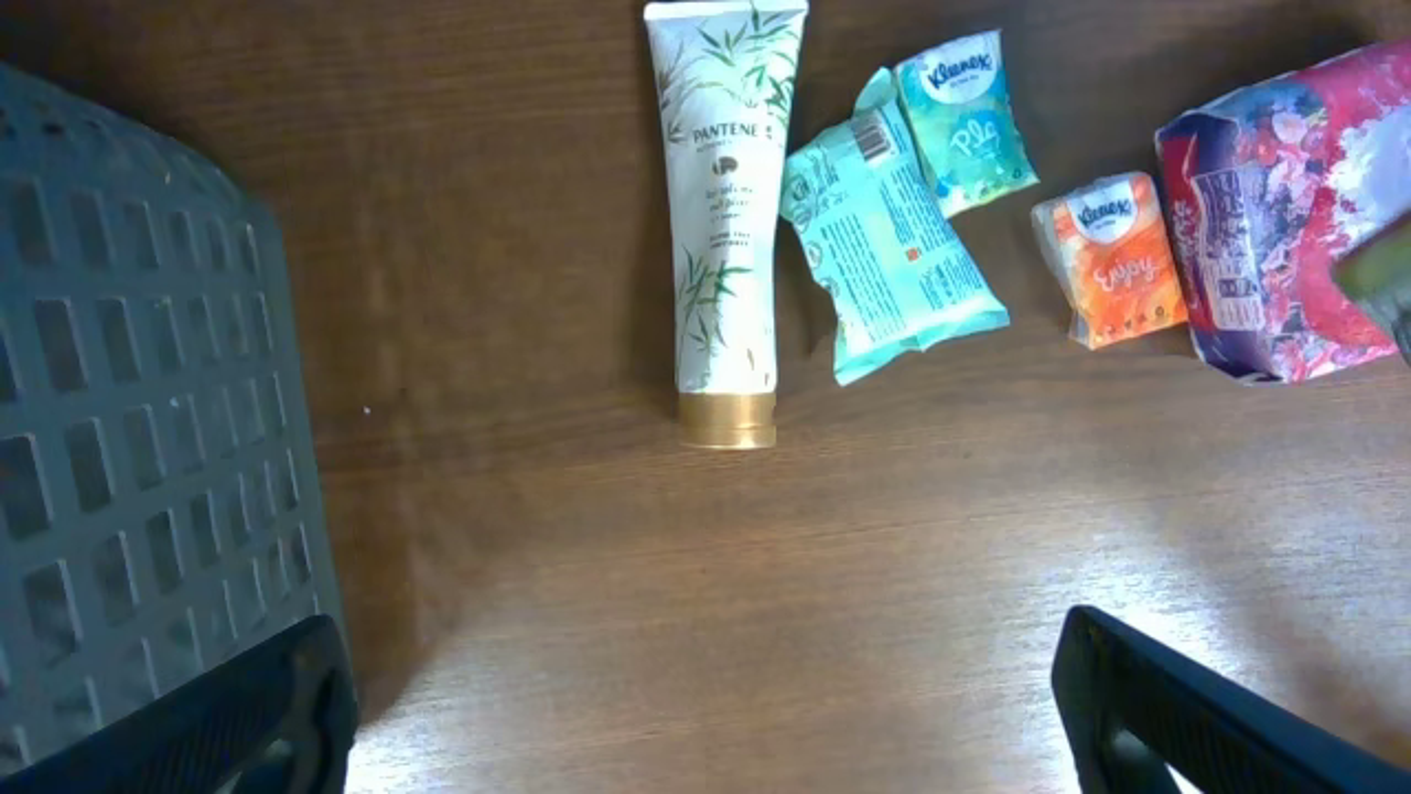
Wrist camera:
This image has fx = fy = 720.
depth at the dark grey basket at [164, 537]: 10 inches
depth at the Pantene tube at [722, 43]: 13 inches
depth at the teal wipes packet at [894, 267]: 13 inches
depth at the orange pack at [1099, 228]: 13 inches
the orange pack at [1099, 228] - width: 2 inches
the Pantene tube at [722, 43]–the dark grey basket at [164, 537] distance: 12 inches
